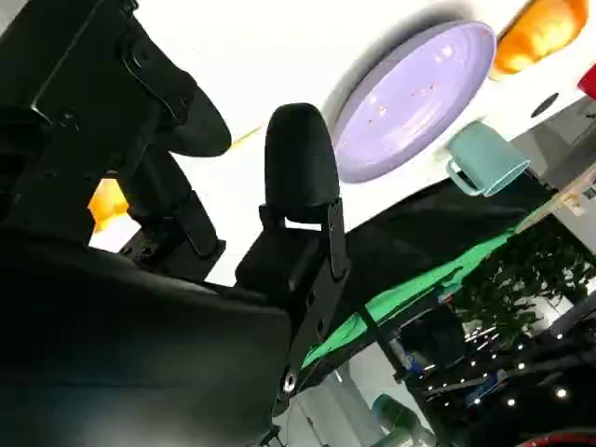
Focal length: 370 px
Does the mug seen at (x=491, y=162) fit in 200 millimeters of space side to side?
Yes
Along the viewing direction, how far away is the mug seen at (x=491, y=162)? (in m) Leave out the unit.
0.522
